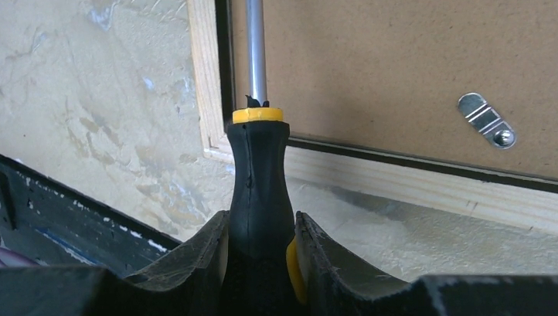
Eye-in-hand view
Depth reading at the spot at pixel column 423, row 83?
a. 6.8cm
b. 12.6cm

b

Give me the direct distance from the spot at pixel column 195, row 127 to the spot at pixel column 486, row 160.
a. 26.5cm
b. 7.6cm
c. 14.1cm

c

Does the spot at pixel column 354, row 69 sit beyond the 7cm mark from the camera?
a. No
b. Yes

b

